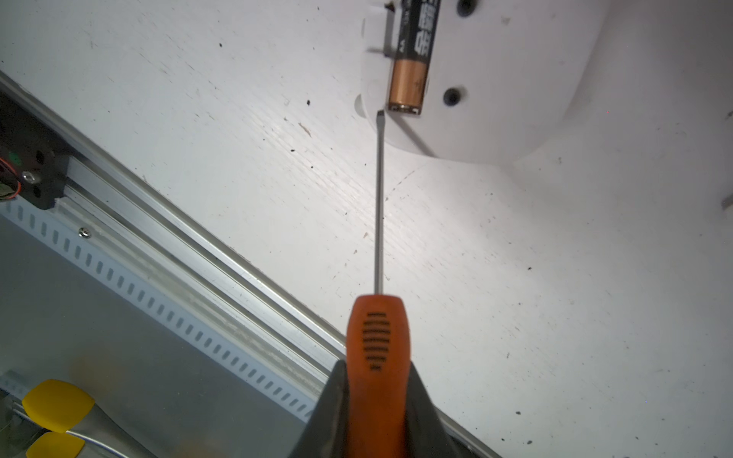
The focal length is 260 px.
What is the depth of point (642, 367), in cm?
19.4
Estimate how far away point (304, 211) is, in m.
0.189
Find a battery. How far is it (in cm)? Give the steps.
Position in the image: (418, 21)
Edge pixels: (396, 52), (430, 57)
Apparent span = √((430 − 396)² + (57 − 52)²) = 34 px
Physical span ≈ 1.4 cm
Depth = focal length × physical span ÷ apparent span = 260 × 1.4 ÷ 34 = 10.7 cm
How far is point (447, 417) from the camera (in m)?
0.256
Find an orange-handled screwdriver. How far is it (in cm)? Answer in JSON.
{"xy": [385, 363], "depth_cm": 6.8}
